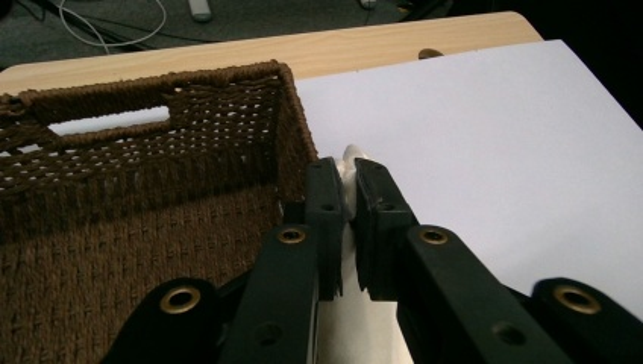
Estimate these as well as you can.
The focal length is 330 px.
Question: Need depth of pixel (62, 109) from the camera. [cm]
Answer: Approximately 21.5 centimetres.

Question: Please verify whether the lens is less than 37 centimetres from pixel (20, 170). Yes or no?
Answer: Yes.

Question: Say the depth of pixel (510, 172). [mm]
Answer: Approximately 406 millimetres.

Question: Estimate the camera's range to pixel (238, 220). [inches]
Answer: Approximately 12.2 inches.

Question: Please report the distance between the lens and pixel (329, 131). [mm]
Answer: Approximately 383 millimetres.

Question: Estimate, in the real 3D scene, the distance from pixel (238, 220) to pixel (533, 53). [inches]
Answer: Approximately 20.6 inches.

